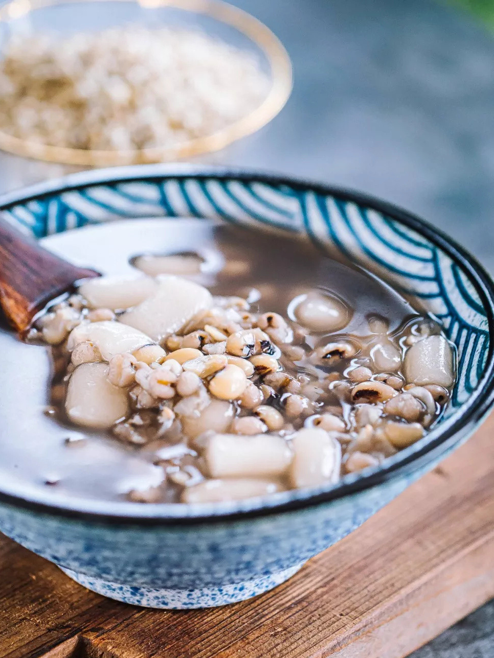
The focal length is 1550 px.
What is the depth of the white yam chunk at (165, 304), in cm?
49.7
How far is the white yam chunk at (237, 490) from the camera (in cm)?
43.4
